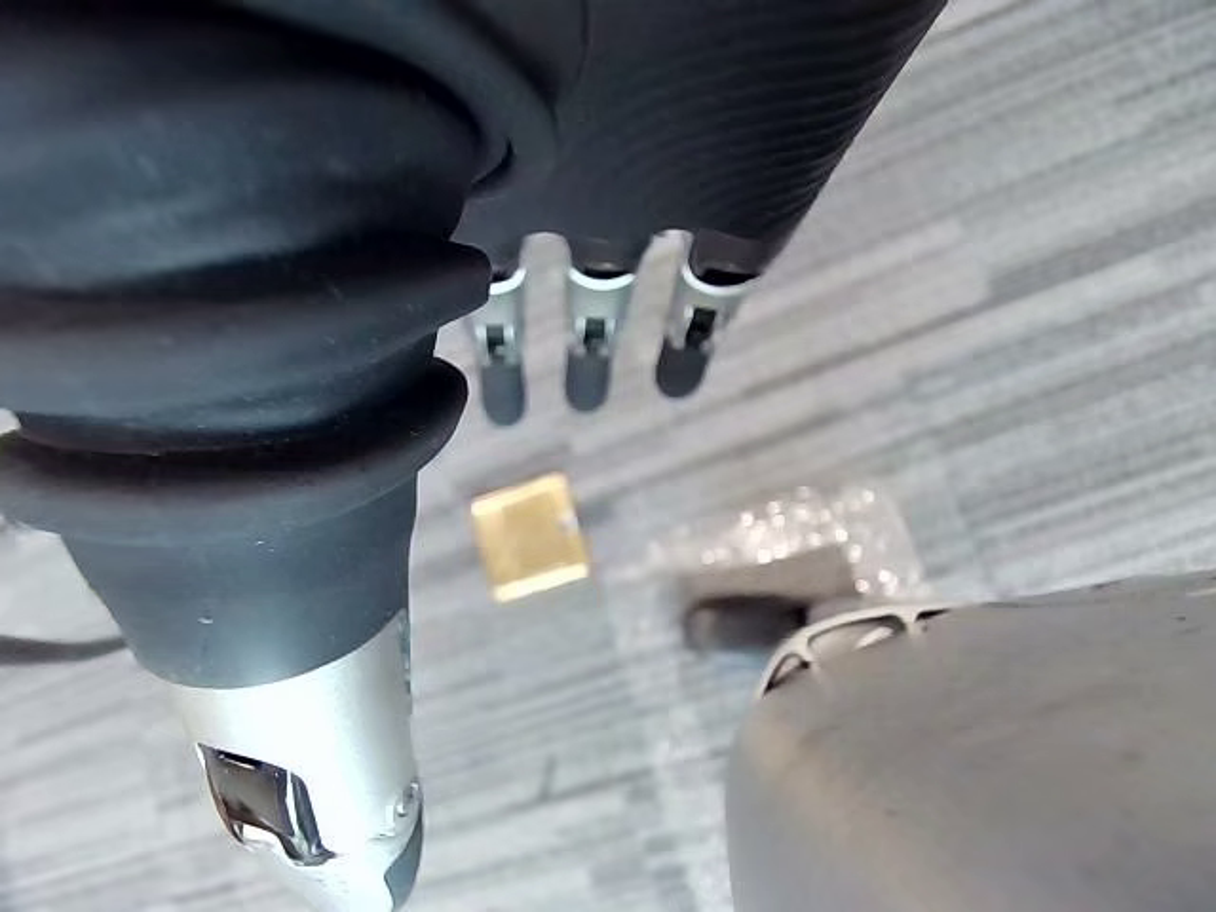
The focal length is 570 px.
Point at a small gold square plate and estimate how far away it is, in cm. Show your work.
Position in the image: (529, 538)
Endpoints: (513, 484), (545, 590)
Apparent span = sqrt((545 - 513)^2 + (590 - 484)^2) = 111 px
True span ≈ 12.0 cm
Depth = focal length * true span / apparent span = 570 * 12.0 / 111 = 61.6 cm
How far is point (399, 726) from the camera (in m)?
0.097
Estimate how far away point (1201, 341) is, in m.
0.559
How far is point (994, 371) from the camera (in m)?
0.590
